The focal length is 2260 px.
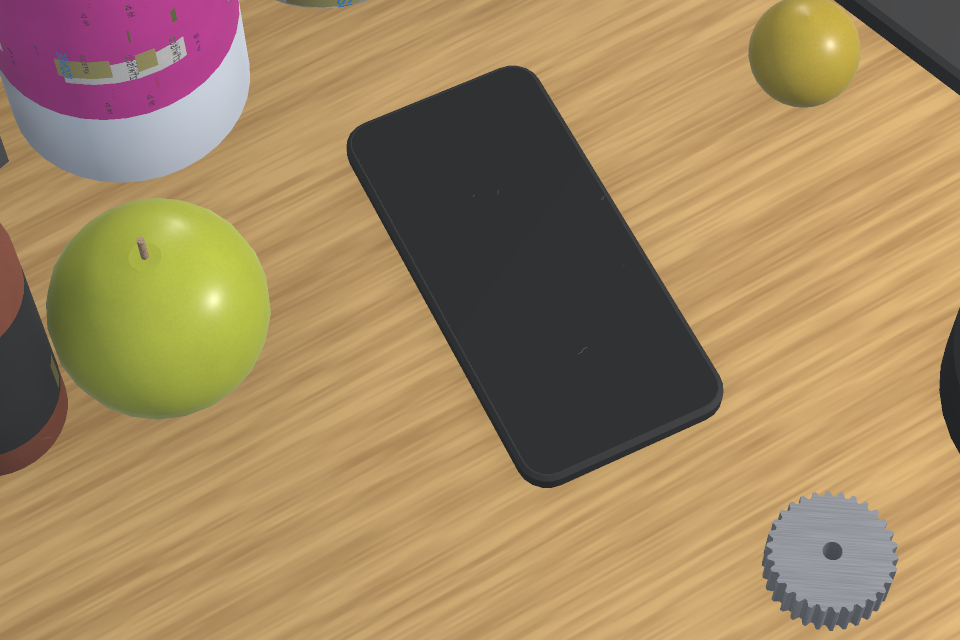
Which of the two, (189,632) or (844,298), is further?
(844,298)

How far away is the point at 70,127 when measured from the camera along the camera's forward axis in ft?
2.56

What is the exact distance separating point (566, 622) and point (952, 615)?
0.12 meters

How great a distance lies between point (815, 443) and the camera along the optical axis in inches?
29.72

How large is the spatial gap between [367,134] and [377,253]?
0.04m

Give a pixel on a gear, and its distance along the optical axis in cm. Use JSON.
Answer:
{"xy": [829, 560], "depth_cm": 71.7}

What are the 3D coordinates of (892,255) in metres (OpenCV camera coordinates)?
(0.144, -0.023, 0.790)

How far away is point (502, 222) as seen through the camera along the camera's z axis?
2.586 feet

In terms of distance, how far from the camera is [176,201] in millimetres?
737

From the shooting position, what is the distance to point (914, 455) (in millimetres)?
752

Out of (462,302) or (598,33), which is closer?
(462,302)

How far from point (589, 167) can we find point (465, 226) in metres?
0.05

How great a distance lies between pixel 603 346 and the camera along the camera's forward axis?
0.76 metres

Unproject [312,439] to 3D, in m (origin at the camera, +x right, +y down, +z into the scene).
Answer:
(-0.056, 0.040, 0.757)

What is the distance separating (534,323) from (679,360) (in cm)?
5.1

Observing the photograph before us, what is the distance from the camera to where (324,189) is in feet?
2.64

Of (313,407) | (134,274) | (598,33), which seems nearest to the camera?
(134,274)

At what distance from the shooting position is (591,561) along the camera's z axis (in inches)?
28.94
